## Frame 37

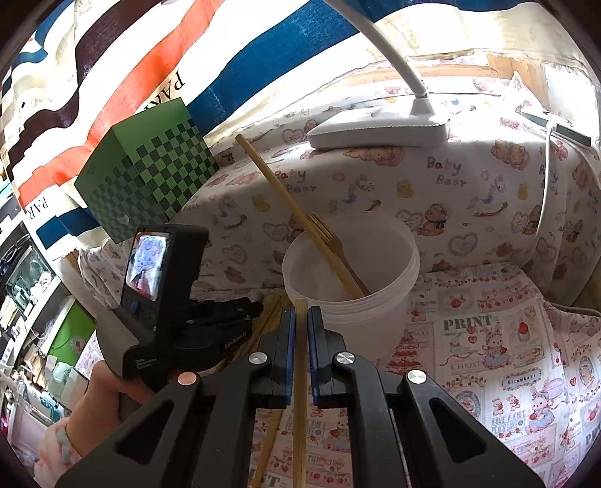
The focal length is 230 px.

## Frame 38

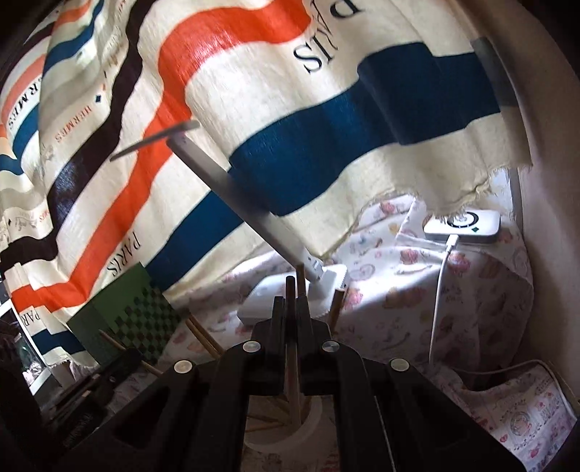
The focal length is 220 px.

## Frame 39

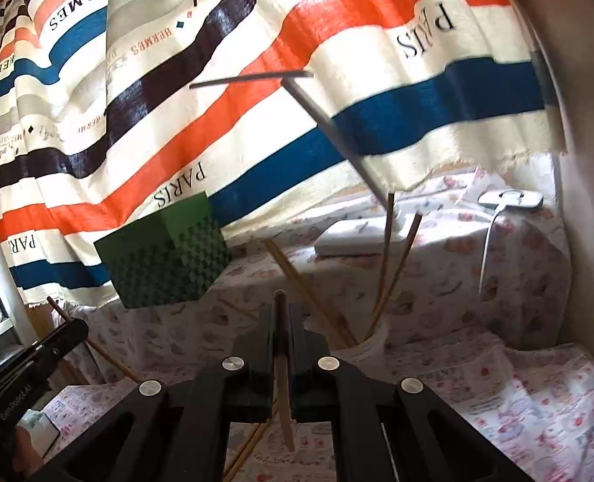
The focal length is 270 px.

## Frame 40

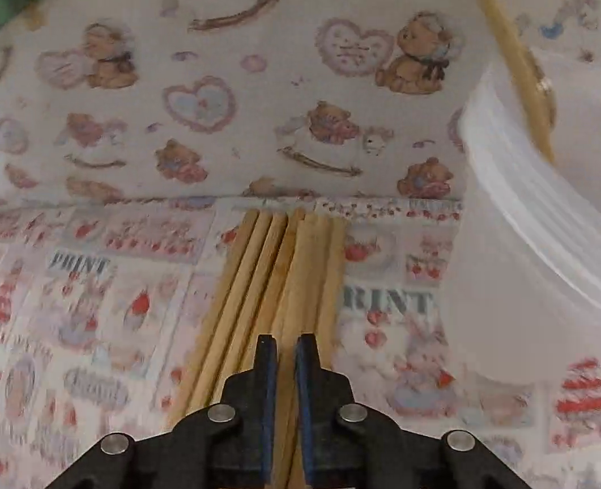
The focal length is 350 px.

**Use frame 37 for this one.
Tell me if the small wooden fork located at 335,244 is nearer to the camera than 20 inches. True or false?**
True.

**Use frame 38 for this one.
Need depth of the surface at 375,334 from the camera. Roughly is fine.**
The depth is 8 inches.

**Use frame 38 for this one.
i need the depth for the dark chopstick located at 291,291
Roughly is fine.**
I'd estimate 5 inches.

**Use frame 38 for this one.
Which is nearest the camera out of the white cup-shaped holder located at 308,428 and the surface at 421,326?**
Looks like the white cup-shaped holder located at 308,428.

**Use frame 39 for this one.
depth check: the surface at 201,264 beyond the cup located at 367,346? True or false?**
True.

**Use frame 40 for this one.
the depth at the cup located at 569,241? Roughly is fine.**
Approximately 2 inches.

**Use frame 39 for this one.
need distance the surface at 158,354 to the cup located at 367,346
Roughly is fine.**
I get 16 inches.

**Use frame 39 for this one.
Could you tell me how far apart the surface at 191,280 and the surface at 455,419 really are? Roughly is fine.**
I get 14 inches.

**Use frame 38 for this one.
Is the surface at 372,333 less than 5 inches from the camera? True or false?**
False.

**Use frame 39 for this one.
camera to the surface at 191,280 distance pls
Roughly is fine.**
It's 14 inches away.

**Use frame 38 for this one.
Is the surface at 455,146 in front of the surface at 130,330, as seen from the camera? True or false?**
True.

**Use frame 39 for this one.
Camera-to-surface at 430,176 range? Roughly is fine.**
It's 11 inches away.

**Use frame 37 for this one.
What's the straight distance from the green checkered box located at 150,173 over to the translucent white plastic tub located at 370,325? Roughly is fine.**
Close to 10 inches.

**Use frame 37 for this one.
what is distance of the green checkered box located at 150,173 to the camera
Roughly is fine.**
I'd say 8 inches.

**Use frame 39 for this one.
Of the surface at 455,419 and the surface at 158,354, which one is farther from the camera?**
I'd go with the surface at 158,354.

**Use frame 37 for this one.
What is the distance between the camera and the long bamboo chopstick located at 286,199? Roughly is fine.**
Close to 7 inches.

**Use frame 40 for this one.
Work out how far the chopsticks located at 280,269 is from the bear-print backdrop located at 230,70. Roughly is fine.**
That's roughly 4 inches.

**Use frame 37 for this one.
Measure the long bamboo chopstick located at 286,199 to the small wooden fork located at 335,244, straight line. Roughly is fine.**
Roughly 2 inches in a straight line.

